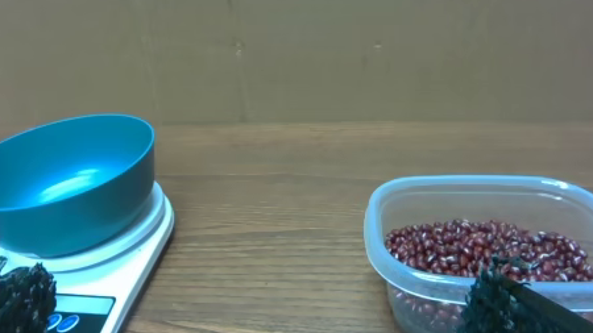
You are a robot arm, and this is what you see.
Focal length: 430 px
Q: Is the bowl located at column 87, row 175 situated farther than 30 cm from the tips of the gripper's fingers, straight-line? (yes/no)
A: Yes
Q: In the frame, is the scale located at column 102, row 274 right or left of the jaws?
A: Left
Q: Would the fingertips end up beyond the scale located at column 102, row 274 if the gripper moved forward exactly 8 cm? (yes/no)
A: No
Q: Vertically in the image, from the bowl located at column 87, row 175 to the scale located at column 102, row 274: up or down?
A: Down
